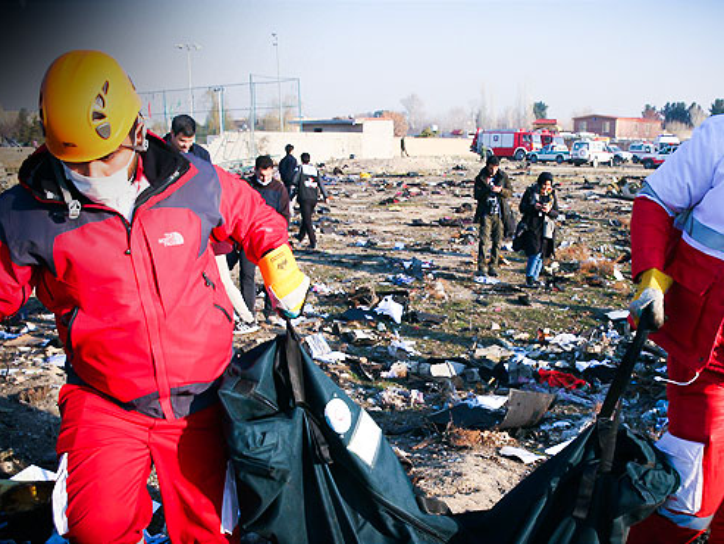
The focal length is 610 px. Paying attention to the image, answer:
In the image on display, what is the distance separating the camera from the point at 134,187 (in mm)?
2077

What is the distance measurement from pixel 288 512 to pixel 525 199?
714cm

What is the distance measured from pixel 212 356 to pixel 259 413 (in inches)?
10.4

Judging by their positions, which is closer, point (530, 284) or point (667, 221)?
point (667, 221)

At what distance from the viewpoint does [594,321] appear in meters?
6.98

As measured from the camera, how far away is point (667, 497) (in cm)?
200

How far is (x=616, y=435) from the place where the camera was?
78.5 inches

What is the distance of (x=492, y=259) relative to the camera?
926 centimetres

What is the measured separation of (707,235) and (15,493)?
11.0ft

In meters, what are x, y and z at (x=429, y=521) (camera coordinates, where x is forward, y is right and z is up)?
(2.12, 0.24, -0.88)

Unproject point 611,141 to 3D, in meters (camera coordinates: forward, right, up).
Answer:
(53.98, 23.13, 12.06)

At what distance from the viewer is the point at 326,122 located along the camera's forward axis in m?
50.0

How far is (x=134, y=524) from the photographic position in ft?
6.63

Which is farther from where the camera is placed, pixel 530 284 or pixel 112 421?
pixel 530 284

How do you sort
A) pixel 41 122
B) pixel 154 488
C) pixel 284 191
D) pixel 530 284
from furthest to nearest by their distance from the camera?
pixel 530 284
pixel 284 191
pixel 154 488
pixel 41 122

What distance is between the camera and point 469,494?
10.3 feet

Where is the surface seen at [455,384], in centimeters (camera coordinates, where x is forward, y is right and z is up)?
(508, 80, -95)

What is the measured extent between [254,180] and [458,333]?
294 centimetres

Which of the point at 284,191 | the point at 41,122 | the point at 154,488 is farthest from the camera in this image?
the point at 284,191

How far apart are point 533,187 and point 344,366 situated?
432 centimetres

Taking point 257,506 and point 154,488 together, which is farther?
point 154,488

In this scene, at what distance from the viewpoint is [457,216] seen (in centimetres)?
1532

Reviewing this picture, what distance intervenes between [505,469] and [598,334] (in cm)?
336
